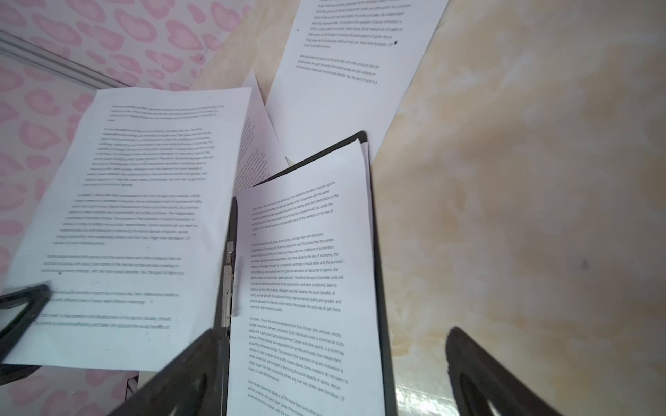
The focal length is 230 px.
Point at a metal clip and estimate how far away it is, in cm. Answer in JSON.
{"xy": [230, 283], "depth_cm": 31.6}
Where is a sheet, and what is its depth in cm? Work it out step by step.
Position in the image: (123, 241)
Edges: (99, 368), (145, 88)
Size in the image = √((145 − 99)² + (368 − 88)²) = 284 px
Physical size ≈ 28.7 cm
Depth = focal length × physical size / size in the image = 230 × 28.7 / 284 = 23.2 cm
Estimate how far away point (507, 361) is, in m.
0.13
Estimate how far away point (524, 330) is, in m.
0.12
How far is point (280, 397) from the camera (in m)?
0.23
